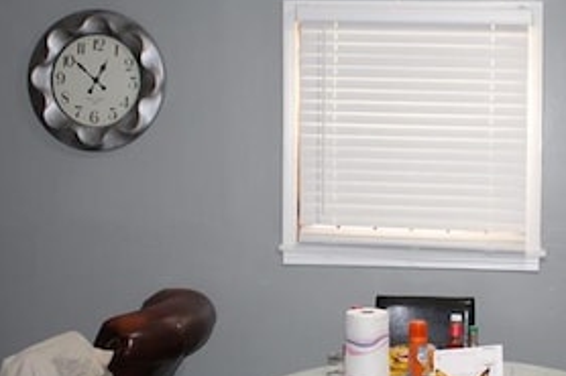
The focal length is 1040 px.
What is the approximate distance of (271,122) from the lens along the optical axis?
14.7 ft

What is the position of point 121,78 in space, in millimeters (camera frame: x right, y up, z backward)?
(-689, 472, -4588)

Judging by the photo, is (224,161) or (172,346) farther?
(224,161)

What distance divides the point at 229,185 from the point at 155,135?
1.27 feet

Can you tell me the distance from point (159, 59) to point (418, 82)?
43.9 inches

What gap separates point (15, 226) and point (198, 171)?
0.87 metres

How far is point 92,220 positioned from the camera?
15.3 feet

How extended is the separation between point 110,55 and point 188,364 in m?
1.38

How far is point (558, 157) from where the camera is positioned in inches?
168

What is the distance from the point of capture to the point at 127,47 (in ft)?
15.0

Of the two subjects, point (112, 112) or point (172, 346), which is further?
point (112, 112)

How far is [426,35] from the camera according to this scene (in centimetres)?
434

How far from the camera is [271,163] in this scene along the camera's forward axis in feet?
14.8

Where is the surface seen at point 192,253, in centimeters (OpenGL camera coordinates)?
(-39, -29, -458)

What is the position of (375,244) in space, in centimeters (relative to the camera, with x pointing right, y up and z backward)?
(40, -24, -441)

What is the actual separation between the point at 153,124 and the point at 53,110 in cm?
43

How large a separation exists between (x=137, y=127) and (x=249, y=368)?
115cm

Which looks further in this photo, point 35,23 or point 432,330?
point 35,23

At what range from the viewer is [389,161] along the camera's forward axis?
4400mm

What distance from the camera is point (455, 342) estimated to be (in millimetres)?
3444

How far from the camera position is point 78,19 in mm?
4609
